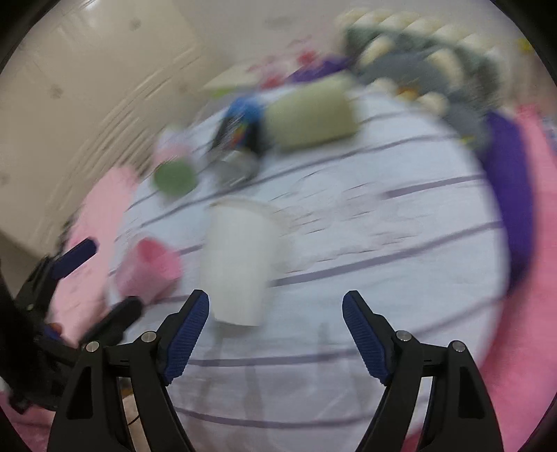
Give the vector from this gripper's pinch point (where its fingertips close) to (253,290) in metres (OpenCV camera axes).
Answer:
(-0.017, 0.004, 0.033)

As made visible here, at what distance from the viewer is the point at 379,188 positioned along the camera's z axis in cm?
18.6

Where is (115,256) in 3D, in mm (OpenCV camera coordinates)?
(-267, 32, 289)

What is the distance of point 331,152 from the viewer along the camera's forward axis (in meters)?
0.225

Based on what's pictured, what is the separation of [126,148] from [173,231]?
5.684ft

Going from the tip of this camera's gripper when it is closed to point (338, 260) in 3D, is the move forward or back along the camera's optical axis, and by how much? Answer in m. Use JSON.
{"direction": "forward", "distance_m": 0.042}

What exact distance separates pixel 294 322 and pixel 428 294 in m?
0.110

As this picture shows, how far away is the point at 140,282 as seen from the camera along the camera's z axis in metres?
0.197

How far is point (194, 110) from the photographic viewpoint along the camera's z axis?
163.4cm

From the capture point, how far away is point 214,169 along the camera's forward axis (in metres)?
0.244

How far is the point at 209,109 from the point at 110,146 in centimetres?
94.8

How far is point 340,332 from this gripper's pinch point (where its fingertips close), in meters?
0.062

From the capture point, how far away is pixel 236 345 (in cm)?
16.7

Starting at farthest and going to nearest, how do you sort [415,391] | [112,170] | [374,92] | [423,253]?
1. [112,170]
2. [374,92]
3. [423,253]
4. [415,391]

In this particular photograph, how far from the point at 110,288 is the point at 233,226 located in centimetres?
26.9

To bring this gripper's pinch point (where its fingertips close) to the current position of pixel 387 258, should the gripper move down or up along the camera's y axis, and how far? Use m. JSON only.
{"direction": "up", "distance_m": 0.020}

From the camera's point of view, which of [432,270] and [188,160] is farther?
[188,160]

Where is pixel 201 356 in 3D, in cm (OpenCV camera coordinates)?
(-6.9, 11.2, 17.2)

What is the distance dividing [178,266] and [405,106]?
373 mm

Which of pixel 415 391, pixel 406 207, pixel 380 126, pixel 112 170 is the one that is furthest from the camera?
pixel 112 170

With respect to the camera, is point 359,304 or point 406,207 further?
point 406,207

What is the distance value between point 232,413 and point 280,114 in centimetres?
30.7

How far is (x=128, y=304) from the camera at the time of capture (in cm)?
10.9

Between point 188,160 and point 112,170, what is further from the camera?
point 112,170

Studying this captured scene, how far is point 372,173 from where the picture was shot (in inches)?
7.69

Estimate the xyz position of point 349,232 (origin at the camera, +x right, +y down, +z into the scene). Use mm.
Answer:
(65, -4, 178)

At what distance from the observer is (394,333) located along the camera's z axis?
2.94 inches
